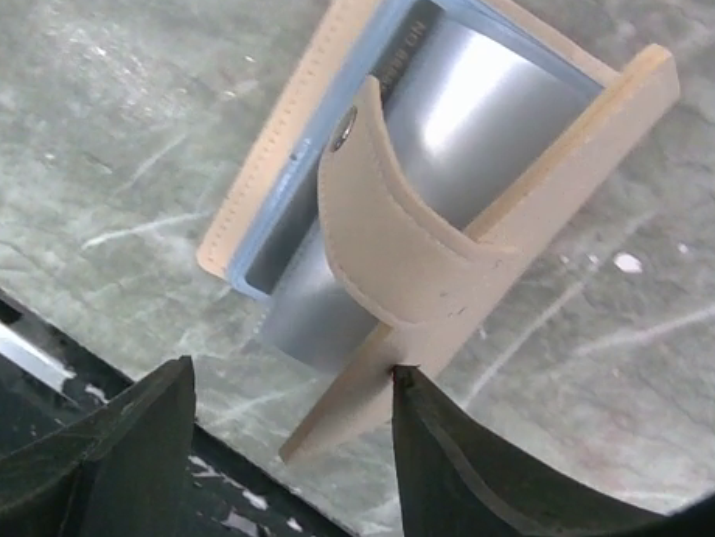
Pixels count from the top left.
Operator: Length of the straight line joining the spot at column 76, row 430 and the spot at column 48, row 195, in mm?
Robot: 114 mm.
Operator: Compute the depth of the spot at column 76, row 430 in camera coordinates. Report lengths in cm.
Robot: 9.9 cm.
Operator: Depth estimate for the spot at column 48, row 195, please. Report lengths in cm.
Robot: 19.2 cm.
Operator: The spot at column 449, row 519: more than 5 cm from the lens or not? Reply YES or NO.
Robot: YES.
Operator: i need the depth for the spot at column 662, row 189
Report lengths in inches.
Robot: 7.6 in.
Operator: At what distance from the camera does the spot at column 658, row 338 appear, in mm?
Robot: 213 mm.
